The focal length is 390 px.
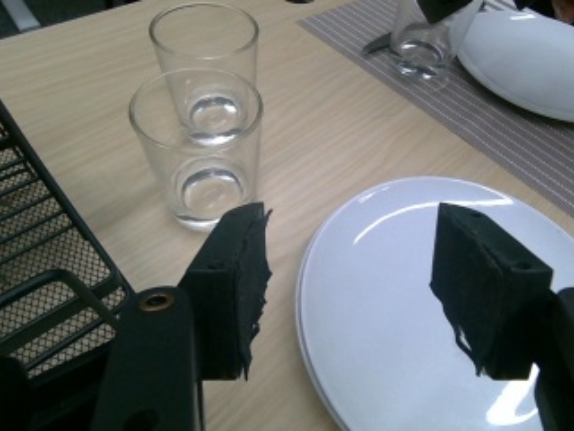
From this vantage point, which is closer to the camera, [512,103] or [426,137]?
[426,137]

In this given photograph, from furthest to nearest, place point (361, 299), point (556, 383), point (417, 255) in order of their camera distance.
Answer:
point (417, 255) → point (361, 299) → point (556, 383)

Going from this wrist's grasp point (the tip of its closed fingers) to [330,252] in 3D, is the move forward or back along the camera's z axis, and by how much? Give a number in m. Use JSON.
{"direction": "forward", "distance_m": 0.137}

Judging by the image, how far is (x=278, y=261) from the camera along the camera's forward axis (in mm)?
266

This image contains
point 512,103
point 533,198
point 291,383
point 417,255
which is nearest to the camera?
point 291,383

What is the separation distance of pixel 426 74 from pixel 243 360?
37.8 centimetres

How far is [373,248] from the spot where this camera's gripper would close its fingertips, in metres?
0.16

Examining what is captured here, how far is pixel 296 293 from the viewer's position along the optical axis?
0.750 ft

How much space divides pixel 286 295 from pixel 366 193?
9.1 centimetres

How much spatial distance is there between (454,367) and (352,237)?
10.0 cm

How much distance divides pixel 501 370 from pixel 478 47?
17.39 inches

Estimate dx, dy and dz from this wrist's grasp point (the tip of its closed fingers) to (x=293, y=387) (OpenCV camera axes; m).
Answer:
(-0.015, 0.089, 0.107)

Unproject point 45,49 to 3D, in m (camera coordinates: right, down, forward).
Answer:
(-0.231, -0.160, 0.392)

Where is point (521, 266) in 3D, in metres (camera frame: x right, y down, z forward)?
(0.044, 0.010, 0.070)

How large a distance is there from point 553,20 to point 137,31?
1.601 ft

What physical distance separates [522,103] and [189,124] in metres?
0.31

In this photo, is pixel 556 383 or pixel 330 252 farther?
pixel 330 252

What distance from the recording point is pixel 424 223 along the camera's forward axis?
0.906 ft

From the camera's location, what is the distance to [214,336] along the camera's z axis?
7.7cm

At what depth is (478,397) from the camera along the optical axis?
211 mm

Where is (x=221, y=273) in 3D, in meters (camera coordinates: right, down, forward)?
(-0.012, 0.011, 0.073)

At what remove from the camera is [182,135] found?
11.13 inches

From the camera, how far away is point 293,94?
0.37m

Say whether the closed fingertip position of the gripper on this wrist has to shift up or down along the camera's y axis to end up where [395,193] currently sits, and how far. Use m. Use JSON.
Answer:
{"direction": "up", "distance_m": 0.024}

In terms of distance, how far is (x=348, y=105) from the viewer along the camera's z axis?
1.194 feet

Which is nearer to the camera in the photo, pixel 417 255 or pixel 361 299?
pixel 361 299

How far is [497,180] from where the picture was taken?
31.6 cm
